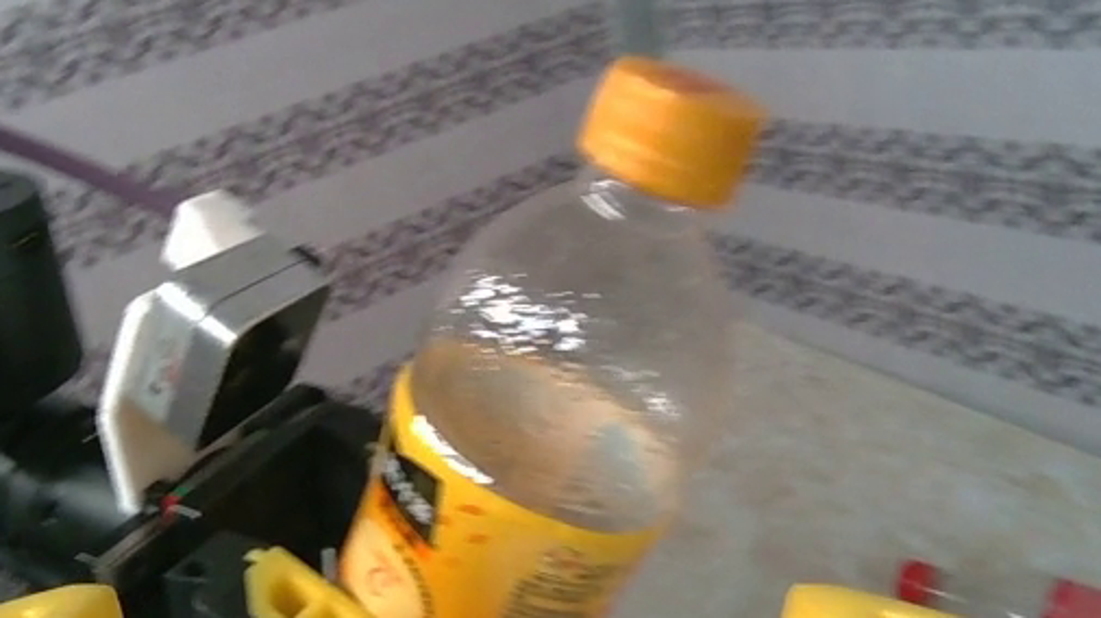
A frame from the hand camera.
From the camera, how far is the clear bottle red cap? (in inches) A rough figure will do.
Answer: 21 in
